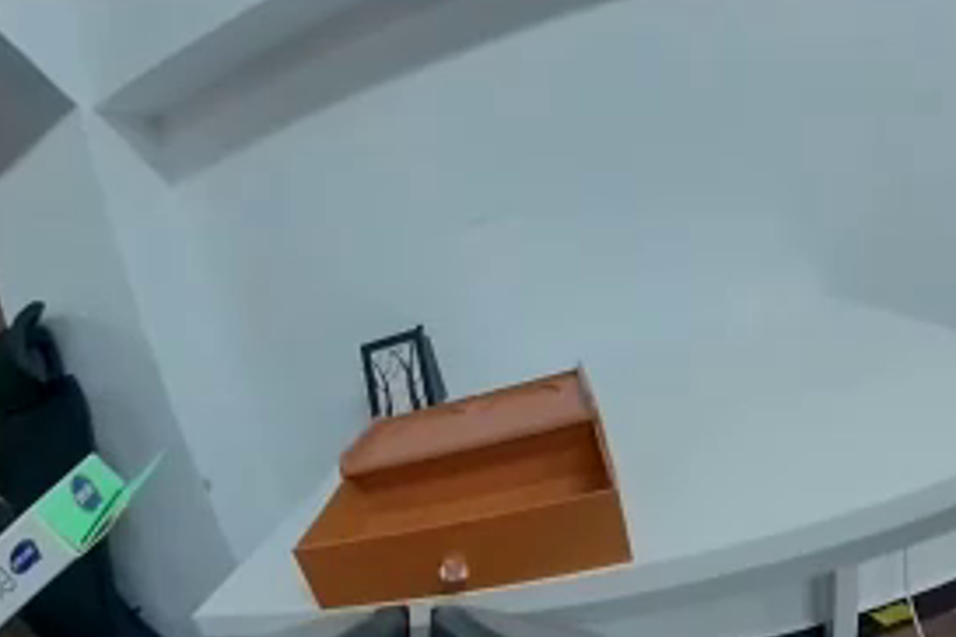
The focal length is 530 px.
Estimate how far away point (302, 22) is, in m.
0.873
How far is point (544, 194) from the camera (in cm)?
87.9
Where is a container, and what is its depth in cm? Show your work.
Position in the image: (474, 488)
Endpoints: (298, 541), (610, 463)
Apparent size = √((610 - 298)² + (541 - 463)²) = 322 px
Real size ≈ 28.1 cm
Depth = focal length · real size / apparent size = 530 · 28.1 / 322 = 46.3 cm
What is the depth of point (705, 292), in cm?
84.0
